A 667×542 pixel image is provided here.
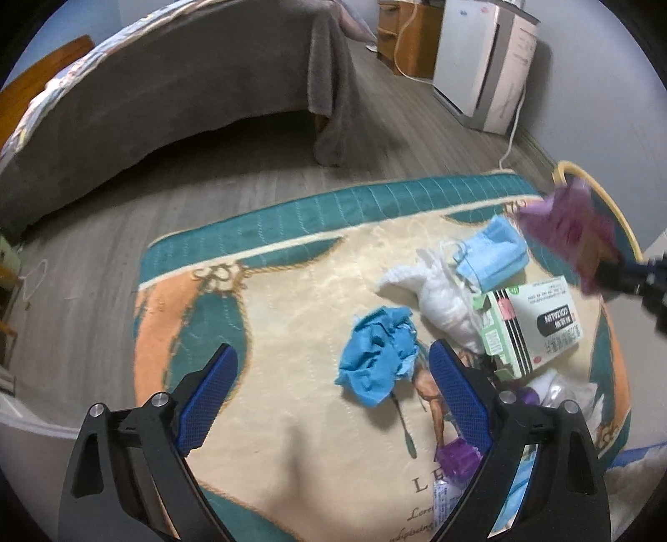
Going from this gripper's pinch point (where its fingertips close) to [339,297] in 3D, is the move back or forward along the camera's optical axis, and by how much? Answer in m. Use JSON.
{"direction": "forward", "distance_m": 0.073}

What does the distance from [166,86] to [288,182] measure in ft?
1.42

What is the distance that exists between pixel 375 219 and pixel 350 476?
0.701 ft

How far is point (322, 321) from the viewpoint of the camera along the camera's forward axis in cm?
19.5

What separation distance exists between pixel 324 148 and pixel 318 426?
0.63 metres

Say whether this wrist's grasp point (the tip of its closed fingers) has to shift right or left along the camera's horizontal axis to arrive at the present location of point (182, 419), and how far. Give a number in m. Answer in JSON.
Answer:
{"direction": "left", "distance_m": 0.047}

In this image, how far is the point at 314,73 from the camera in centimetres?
42.3

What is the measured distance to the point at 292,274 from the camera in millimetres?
210

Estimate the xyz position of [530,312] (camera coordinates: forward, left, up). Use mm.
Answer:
(162, -158, -30)

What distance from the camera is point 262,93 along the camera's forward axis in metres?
0.47

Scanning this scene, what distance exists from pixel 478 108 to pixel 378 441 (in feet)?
3.52

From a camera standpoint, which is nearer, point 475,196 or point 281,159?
point 475,196

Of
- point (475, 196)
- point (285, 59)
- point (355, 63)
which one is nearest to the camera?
point (475, 196)

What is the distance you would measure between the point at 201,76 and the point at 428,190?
58.3 centimetres

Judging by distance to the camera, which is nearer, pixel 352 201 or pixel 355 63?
pixel 352 201

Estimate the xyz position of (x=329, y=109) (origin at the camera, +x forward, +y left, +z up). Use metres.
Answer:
(0.502, 0.011, 0.378)

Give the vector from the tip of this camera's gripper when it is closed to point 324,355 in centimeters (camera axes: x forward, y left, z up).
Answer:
(5.2, 0.8, -2.4)

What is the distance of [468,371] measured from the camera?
0.268 ft

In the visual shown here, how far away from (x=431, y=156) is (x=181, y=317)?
749 millimetres

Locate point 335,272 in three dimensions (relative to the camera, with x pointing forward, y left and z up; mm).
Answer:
(213, -1, 2)

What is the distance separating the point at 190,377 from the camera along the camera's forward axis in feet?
0.26

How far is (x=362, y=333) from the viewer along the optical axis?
15.1 centimetres

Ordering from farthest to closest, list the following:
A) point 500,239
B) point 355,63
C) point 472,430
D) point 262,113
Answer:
point 355,63 > point 262,113 > point 500,239 > point 472,430

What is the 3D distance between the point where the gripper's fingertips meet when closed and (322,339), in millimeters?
60

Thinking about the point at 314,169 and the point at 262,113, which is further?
the point at 314,169

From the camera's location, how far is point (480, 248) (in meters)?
0.21

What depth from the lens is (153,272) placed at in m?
0.21
